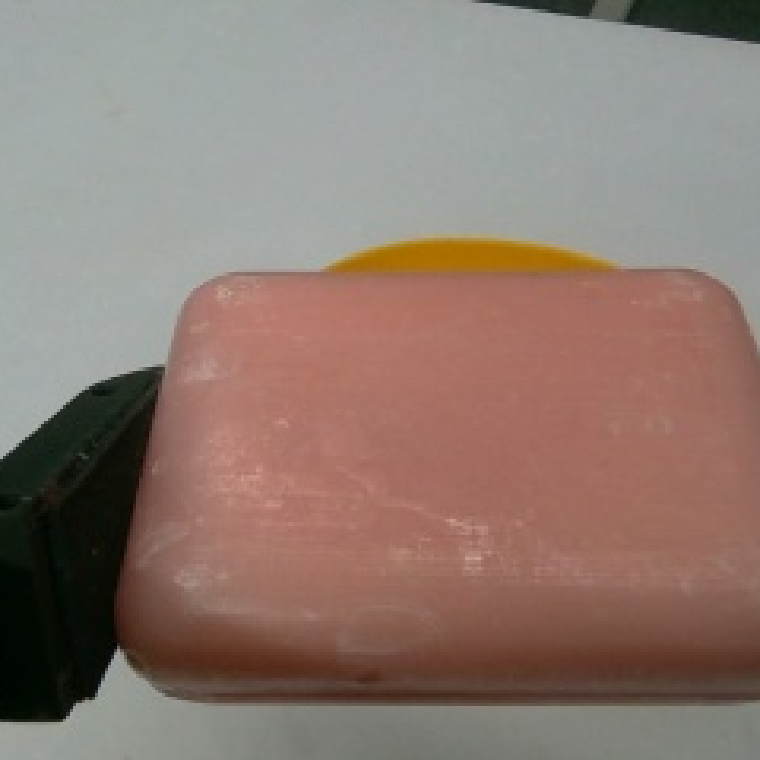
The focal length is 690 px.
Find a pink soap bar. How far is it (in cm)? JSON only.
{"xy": [476, 511], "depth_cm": 7.0}
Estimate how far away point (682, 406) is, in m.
0.076
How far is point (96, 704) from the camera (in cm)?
19.9
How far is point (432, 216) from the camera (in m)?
0.280
